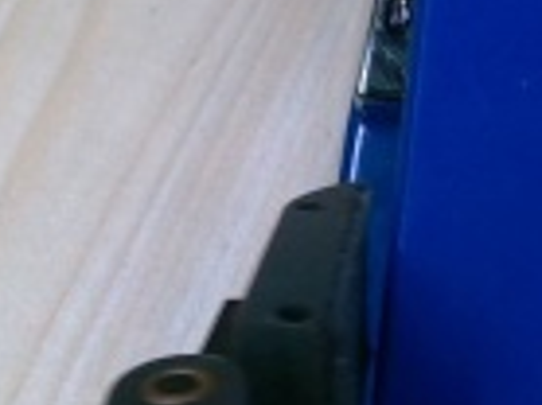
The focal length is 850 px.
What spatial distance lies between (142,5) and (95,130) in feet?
0.096

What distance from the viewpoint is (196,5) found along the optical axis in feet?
0.578

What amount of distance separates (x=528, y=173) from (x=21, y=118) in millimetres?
115

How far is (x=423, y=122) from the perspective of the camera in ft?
0.285

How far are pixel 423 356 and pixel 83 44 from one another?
11.7 cm

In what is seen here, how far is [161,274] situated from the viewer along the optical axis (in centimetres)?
14.9

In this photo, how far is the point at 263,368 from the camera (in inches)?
2.82

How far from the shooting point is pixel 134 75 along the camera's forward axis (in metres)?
0.171

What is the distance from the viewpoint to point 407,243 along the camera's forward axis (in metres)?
0.085

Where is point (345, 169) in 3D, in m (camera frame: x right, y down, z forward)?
(0.012, -0.005, 0.135)

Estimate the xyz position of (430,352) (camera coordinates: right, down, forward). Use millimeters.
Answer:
(16, 15, 83)

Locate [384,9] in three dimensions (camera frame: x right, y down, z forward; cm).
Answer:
(2.0, -3.3, 14.7)

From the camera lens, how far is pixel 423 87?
0.288 feet

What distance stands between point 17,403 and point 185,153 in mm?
51

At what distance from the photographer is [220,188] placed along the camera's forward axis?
0.155 meters

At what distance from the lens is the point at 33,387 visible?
0.145m
